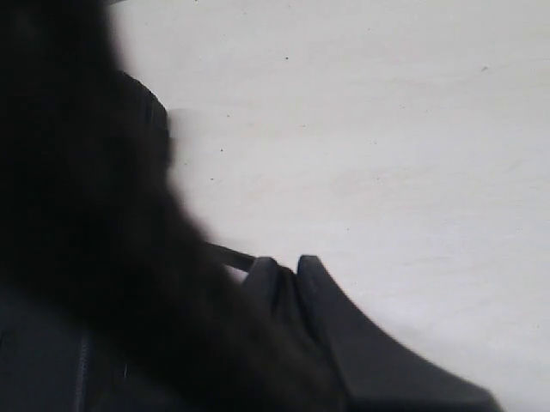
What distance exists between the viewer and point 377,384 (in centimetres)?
5.8

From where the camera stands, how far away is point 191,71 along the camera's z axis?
39.6cm

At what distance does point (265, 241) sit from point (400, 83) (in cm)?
14.4

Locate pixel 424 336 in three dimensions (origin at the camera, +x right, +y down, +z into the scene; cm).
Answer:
(7.9, 7.7, 22.3)

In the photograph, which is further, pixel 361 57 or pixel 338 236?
pixel 361 57

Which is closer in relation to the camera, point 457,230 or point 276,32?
point 457,230

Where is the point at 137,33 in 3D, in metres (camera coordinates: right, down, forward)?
(-0.147, -0.169, 0.459)

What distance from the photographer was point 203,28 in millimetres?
416

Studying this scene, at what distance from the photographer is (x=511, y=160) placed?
0.243m

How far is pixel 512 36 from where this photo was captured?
0.904 ft

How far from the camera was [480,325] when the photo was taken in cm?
21.5

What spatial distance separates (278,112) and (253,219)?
9.0 cm

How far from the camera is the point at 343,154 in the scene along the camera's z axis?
0.291 metres

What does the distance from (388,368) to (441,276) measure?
0.609 feet

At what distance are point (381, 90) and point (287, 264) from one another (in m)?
0.139

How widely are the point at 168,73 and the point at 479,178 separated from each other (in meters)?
0.293

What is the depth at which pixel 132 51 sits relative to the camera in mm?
449

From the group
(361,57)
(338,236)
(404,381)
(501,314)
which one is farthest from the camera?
(361,57)

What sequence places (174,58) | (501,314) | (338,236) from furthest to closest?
(174,58) > (338,236) > (501,314)

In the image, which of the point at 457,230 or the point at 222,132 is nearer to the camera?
the point at 457,230

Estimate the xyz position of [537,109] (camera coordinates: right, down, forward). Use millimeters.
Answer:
(153, -47, 249)

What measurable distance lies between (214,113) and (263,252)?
0.455 feet

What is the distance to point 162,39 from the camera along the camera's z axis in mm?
435
